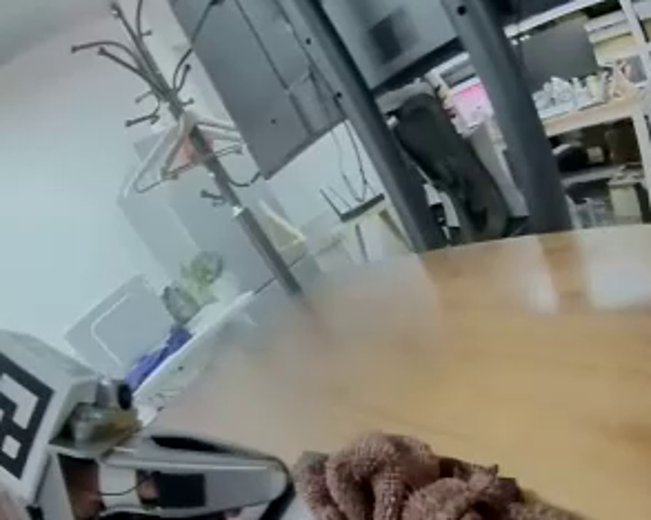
Q1. If I'm looking through this camera, how far away is the cloth at pixel 412,516?
A: 16.9 cm
B: 26.3 cm
C: 10.9 cm
D: 7.0 cm
A1. D

Q2. Taking the spot at 512,276 as the reference, how far behind it is the spot at 127,214 in depth?
A: 78.5 cm
B: 156.3 cm
A2. B

Q3. How far back from the lens is the spot at 156,245?
A: 318.0 cm
B: 180.3 cm
C: 560.9 cm
D: 989.4 cm
A3. B

Q4. Is the spot at 641,505 nearer the camera than the spot at 416,134, or is it the reverse?
A: the spot at 416,134
B: the spot at 641,505
A4. B

